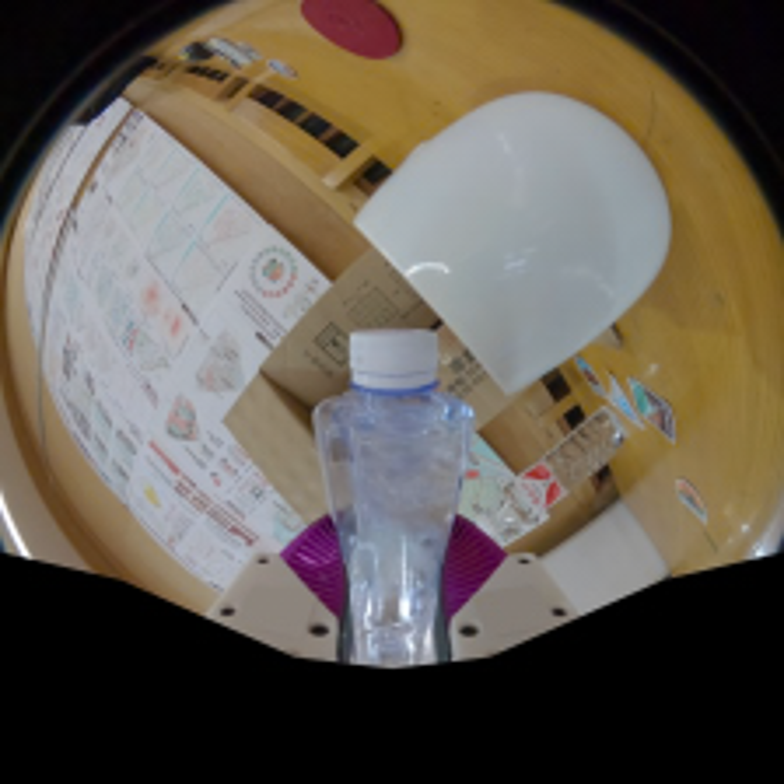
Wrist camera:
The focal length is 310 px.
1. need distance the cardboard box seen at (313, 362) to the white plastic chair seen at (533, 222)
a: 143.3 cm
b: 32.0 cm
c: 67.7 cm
b: 32.0 cm
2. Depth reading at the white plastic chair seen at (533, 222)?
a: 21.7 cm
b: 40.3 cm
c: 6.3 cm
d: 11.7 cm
c: 6.3 cm
